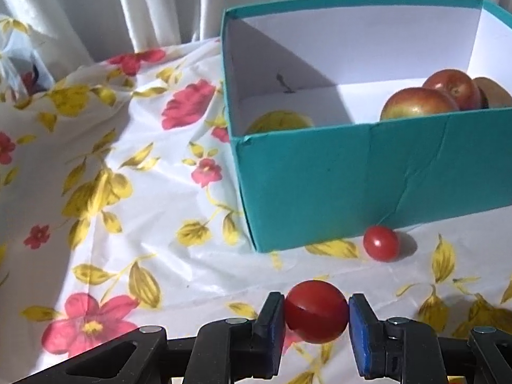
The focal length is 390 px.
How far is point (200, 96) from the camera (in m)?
0.423
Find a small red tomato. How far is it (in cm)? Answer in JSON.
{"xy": [314, 306], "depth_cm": 13.7}
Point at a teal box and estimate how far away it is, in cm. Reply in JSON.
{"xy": [329, 59], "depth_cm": 40.2}
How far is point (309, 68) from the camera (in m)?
0.406
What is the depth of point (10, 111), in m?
0.318
